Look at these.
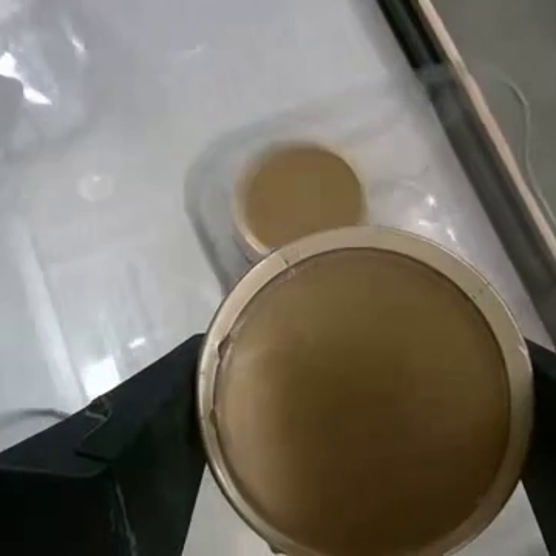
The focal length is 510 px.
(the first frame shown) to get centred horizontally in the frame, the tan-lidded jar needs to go left.
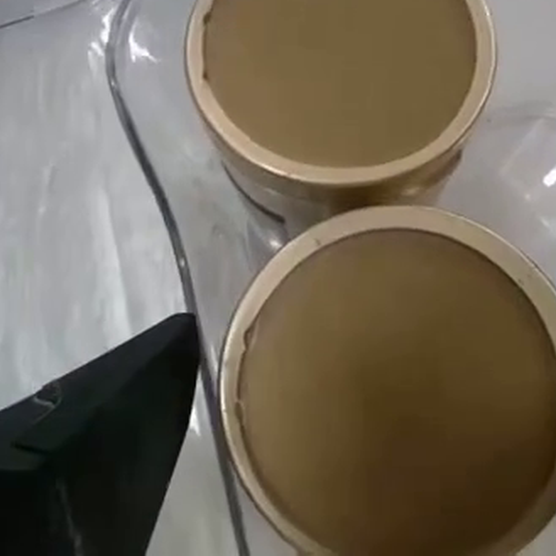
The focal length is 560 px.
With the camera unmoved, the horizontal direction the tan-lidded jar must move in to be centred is left.
